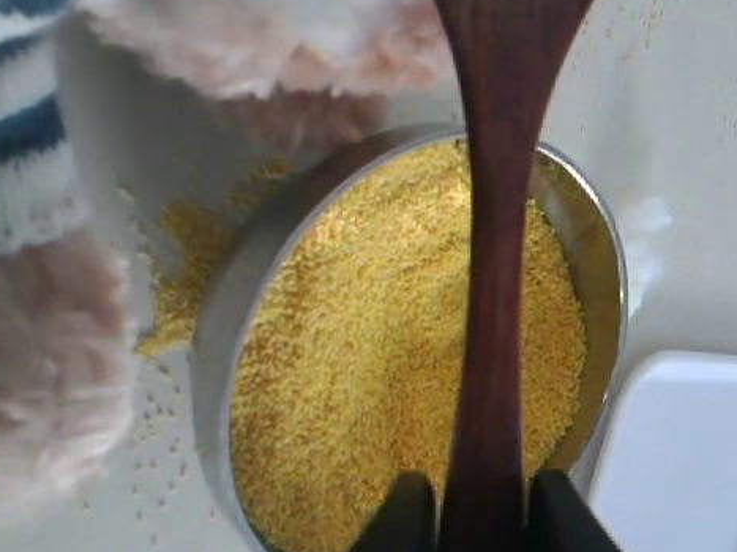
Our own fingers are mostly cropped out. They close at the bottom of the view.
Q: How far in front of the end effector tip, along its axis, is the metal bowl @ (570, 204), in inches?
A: around 5.4 inches
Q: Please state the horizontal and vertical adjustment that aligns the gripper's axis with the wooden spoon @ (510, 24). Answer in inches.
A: right by 0.2 inches / up by 2.9 inches
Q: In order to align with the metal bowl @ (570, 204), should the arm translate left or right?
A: right
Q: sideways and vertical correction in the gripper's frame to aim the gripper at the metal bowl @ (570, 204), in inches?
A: right by 1.1 inches / up by 0.9 inches
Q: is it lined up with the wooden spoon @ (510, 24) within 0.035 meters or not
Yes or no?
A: no
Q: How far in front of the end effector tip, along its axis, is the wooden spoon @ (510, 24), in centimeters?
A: around 1.1 centimeters
